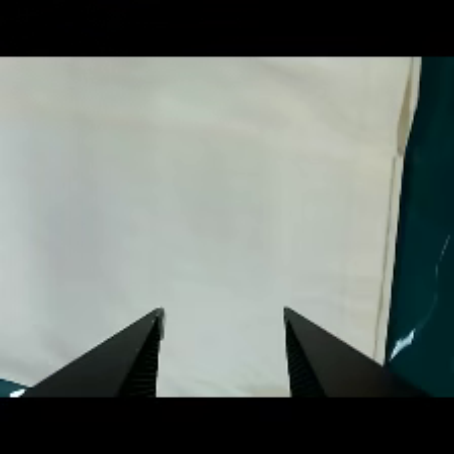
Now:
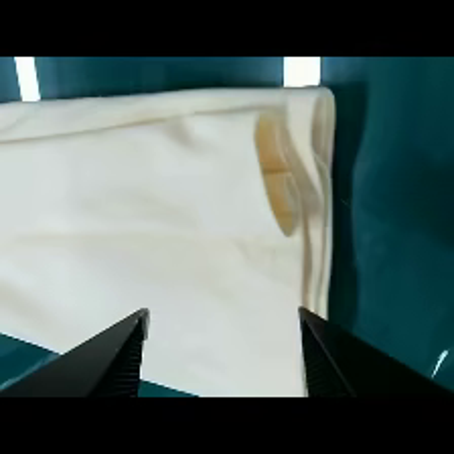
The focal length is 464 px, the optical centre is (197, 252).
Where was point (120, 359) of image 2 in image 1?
on the gripper
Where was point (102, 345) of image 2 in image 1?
on the gripper
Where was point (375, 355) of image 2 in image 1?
on the gripper
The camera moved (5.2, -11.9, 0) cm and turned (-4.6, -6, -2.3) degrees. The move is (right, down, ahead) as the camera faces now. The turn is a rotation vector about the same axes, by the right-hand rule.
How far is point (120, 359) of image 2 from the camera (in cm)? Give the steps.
In image 1: it moves with the camera, so can't triangulate
Depth by eye ≈ 13.6 cm
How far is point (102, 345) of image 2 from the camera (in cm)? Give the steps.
In image 1: it moves with the camera, so can't triangulate
Depth by eye ≈ 13.3 cm
